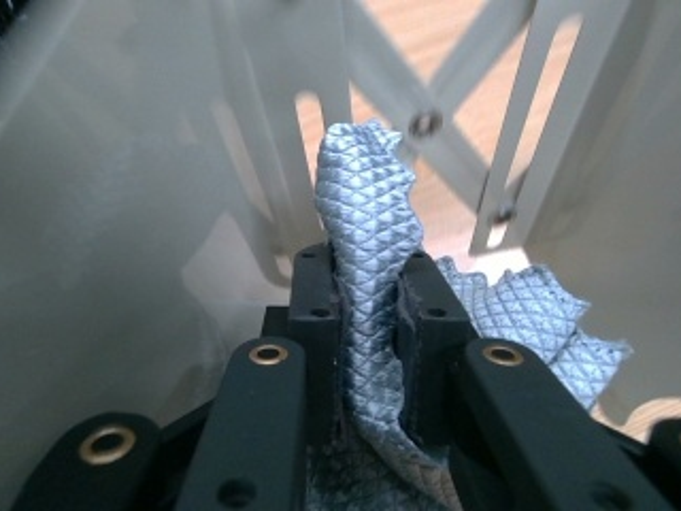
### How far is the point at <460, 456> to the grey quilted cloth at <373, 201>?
Around 2.0 inches

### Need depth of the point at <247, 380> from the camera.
Around 2.6 inches

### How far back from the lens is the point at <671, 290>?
Around 8.1 inches

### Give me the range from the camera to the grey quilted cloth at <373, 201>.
Around 3.9 inches

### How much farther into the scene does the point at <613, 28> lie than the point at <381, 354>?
Around 0.9 inches

